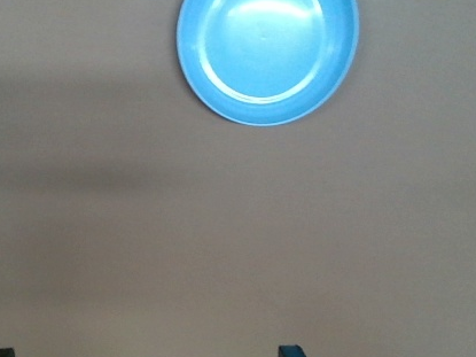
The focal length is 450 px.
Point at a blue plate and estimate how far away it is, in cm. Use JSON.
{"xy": [267, 32], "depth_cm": 50.4}
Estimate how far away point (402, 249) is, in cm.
59.8
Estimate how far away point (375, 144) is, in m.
0.55
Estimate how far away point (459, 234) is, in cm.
58.8
